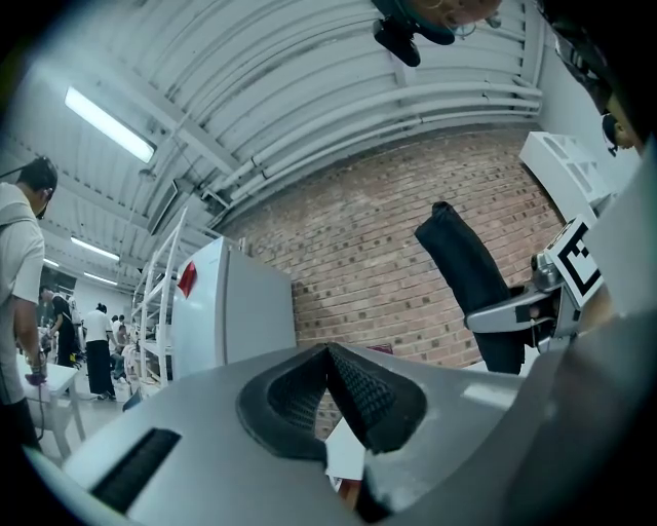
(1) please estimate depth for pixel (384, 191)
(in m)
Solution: Approx. 1.065 m.
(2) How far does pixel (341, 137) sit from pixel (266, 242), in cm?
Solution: Approx. 116.3 cm.
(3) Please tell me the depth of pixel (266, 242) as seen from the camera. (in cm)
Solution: Approx. 138.3 cm.
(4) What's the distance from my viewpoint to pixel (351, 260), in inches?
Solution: Approx. 39.5 in.
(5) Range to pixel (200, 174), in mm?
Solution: Approx. 1479 mm.
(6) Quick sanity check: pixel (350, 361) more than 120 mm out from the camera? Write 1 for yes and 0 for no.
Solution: 0
